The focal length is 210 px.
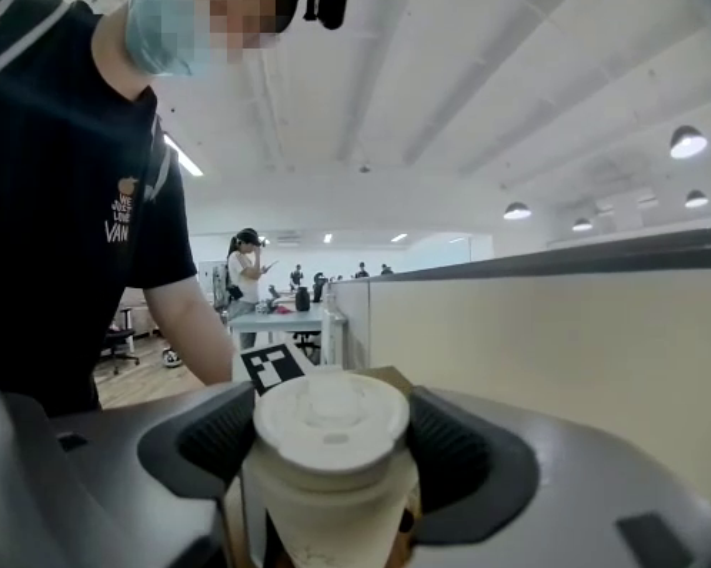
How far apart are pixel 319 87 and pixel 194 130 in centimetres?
208.4

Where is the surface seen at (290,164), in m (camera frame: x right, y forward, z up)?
(-1.328, 4.023, 2.514)

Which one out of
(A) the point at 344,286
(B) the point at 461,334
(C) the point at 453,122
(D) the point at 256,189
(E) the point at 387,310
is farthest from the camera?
(D) the point at 256,189

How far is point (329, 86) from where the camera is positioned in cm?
226.0

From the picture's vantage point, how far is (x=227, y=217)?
407.0 centimetres

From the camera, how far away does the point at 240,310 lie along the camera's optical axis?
169.0 cm

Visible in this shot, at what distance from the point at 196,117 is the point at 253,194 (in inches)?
78.22

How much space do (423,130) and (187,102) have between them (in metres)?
3.81

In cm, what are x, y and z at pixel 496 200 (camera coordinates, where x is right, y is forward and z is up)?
(346.6, 463.0, 200.6)

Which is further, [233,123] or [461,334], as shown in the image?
[233,123]

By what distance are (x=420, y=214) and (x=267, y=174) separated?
3.45 metres

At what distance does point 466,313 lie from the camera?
0.32 meters

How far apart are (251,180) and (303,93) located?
234.7cm

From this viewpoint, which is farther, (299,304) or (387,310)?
(299,304)

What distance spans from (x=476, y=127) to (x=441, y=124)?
2.057ft

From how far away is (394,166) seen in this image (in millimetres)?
4373

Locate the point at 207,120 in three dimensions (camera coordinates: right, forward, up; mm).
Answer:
(-2187, 2326, 2501)

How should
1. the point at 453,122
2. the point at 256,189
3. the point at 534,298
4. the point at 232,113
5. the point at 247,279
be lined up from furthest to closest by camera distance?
the point at 256,189
the point at 453,122
the point at 232,113
the point at 247,279
the point at 534,298

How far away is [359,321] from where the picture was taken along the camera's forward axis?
1.09 m

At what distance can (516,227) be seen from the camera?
474.2cm

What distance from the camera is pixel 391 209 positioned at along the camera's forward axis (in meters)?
4.51

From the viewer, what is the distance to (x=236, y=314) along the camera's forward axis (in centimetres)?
164.5
